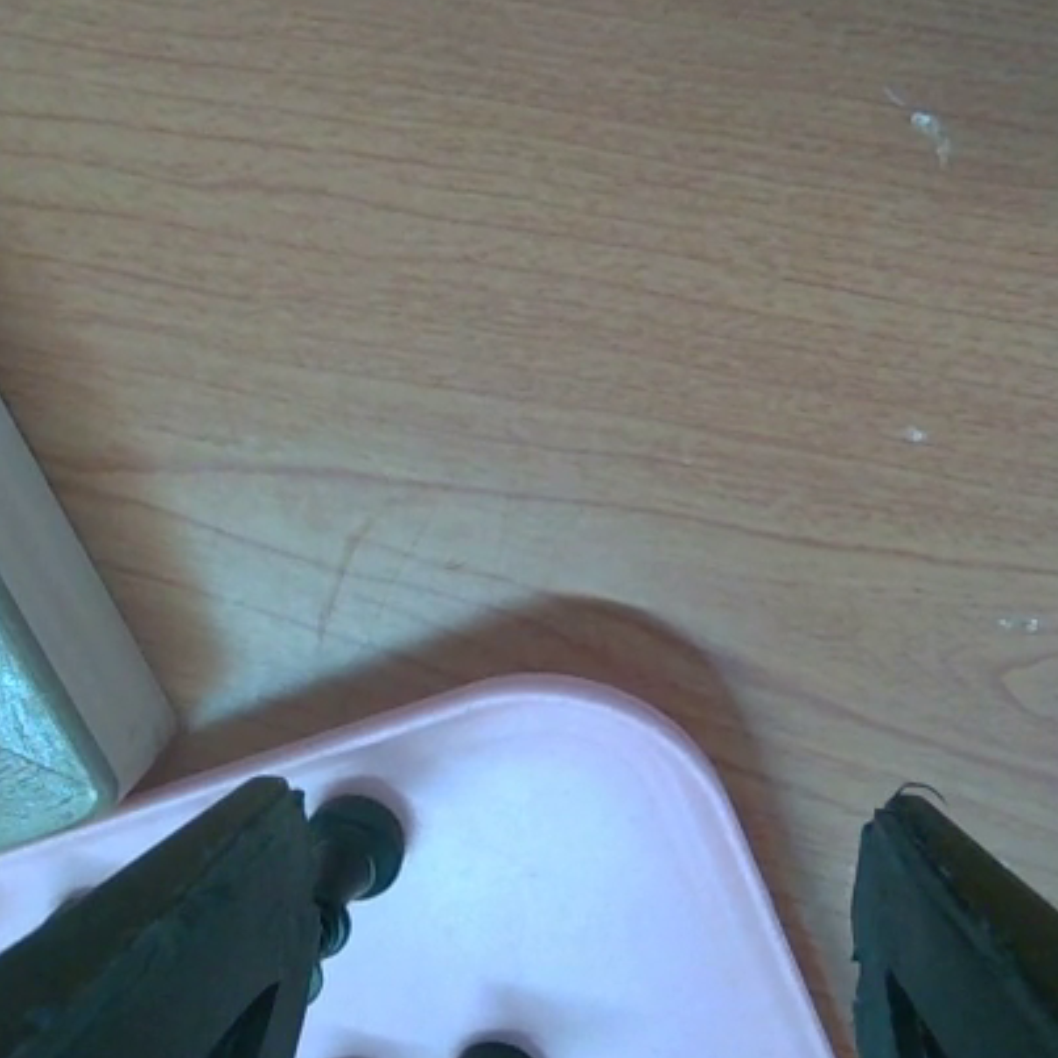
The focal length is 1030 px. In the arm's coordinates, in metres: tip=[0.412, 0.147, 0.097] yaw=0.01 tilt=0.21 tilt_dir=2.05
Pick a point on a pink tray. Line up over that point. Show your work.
Pink tray: at (576, 909)
Where the gripper would land: (643, 553)
Offset right in the picture ≈ -0.011 m
Offset up in the picture ≈ -0.071 m
Picture right, in the arm's axes = (cos(yaw), sin(yaw)) = (cos(0.01), sin(0.01)) = (1.000, 0.010)
Picture up, in the arm's axes = (-sin(yaw), cos(yaw)) = (-0.010, 1.000)
Move = offset right × picture right + offset up × picture up = -0.011 × (1.000, 0.010) + (-0.071) × (-0.010, 1.000) = (-0.010, -0.071) m
New position = tip + move = (0.412, 0.147) + (-0.010, -0.071) = (0.402, 0.076) m
Distance to move = √((-0.010)² + (-0.071)²) = 0.072 m
Lined up before the move (within 0.02 m)? 0.072 ≥ 0.02, so no
